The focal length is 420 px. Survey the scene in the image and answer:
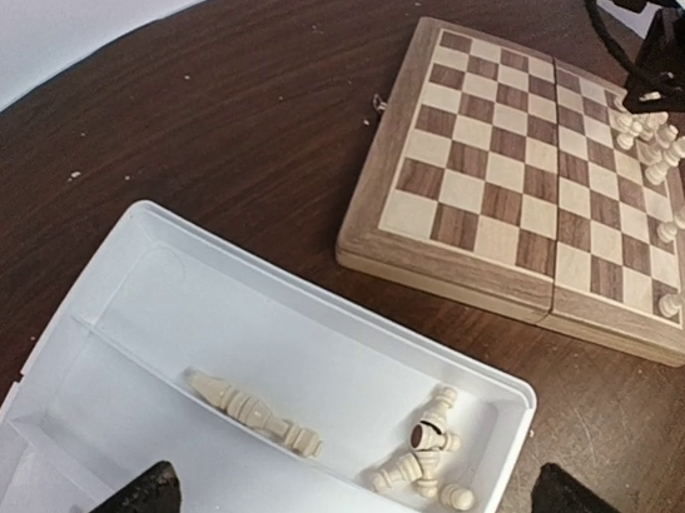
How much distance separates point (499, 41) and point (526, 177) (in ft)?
0.593

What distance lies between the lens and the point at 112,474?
8.10 inches

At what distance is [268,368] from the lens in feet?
0.796

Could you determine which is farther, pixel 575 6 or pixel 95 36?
pixel 575 6

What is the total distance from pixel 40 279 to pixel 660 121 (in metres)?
0.546

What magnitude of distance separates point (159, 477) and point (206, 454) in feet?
0.499

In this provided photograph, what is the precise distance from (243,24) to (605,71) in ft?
1.402

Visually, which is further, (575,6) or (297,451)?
(575,6)

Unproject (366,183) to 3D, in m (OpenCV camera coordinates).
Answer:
(0.016, -0.049, 0.280)

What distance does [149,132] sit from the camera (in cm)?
32.9

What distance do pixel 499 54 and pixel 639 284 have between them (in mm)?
251

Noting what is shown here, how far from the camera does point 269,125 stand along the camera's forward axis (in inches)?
13.13

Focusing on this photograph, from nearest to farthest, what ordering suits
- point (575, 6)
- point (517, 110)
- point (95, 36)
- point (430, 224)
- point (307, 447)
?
1. point (307, 447)
2. point (430, 224)
3. point (517, 110)
4. point (95, 36)
5. point (575, 6)

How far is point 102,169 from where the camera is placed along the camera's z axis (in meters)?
0.310

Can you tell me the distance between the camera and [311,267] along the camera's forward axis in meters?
0.278

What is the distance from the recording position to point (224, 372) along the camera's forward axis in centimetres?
24.0

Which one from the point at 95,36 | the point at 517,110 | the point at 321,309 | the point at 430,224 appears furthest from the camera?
the point at 95,36

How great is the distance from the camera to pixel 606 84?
361 mm

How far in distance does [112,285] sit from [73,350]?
0.051m

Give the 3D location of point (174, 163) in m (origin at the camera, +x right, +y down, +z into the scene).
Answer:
(-0.133, -0.075, 0.313)

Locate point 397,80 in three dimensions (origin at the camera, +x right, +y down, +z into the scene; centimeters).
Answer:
(4.5, -14.8, 33.2)

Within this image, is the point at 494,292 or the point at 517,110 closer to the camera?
the point at 494,292

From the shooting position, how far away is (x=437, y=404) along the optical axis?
0.752ft
